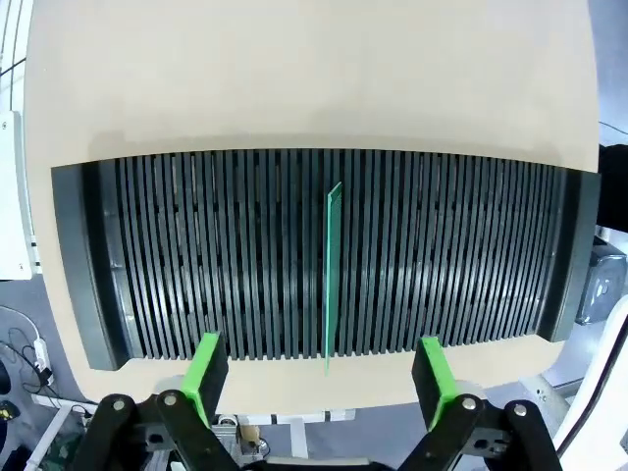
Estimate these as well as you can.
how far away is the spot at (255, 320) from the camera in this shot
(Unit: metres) around 0.286 m
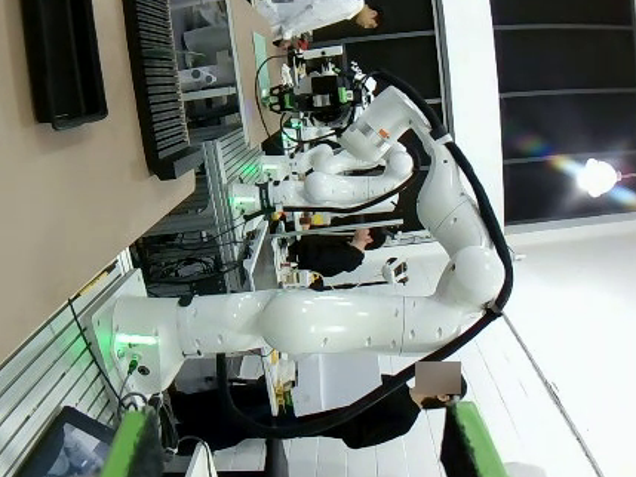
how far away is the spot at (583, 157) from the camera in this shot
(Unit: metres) around 5.026 m
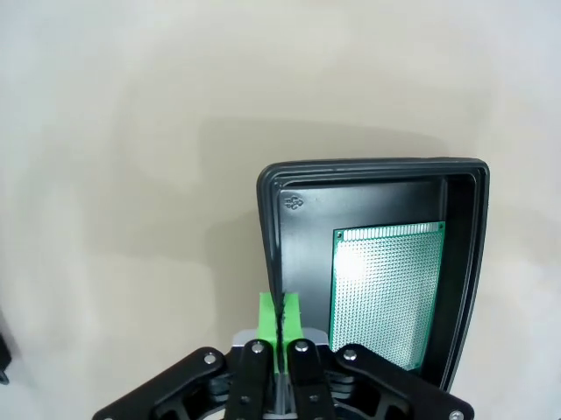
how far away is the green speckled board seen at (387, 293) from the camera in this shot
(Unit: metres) around 0.171 m
